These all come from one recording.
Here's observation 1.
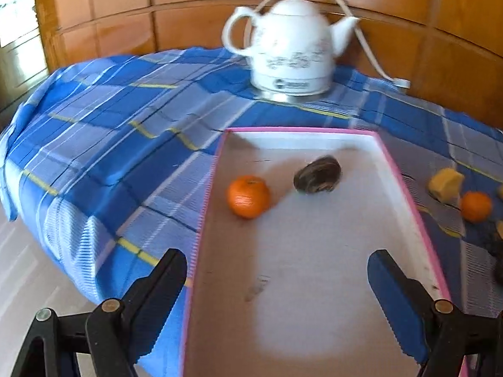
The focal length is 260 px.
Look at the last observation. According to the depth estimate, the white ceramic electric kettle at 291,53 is 14.7 in from the camera.
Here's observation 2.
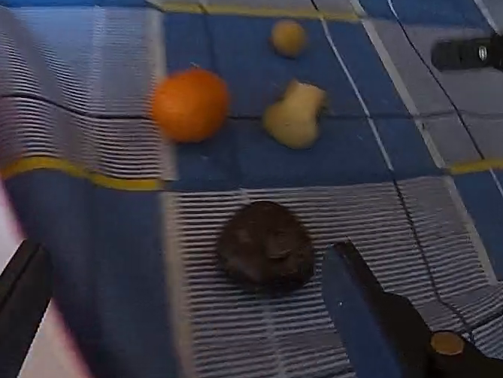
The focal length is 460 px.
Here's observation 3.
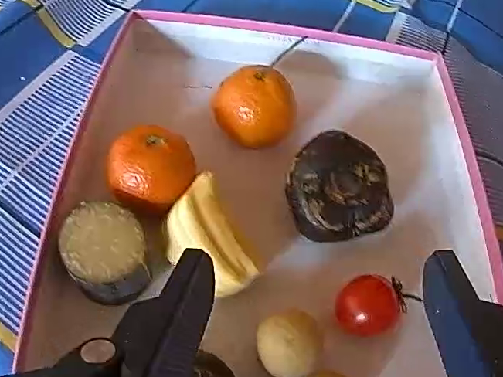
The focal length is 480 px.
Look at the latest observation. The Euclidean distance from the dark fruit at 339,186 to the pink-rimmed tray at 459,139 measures 3.1 in.
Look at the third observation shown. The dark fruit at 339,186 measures 1.8 in across.
